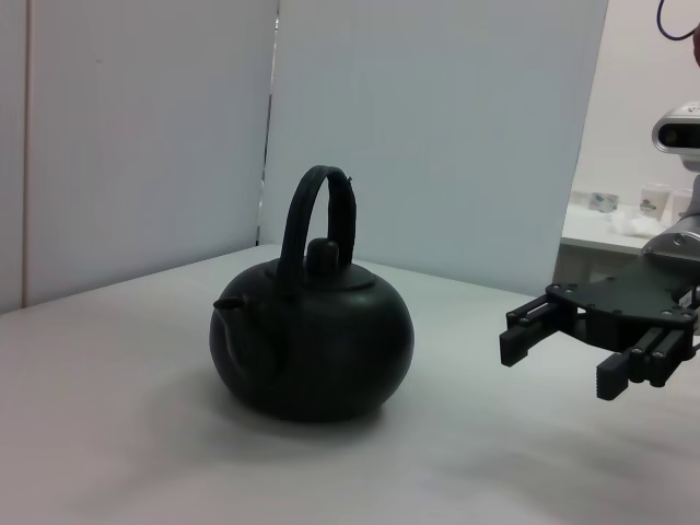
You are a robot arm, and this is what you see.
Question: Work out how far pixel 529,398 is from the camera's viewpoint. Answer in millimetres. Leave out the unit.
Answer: 500

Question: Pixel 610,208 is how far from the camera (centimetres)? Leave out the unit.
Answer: 243.7

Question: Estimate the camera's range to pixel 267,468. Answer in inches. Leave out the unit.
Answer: 14.3

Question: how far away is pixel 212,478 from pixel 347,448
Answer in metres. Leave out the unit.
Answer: 0.084

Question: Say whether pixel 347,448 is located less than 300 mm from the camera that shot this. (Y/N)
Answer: N

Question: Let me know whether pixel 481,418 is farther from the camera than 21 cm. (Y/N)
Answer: Y

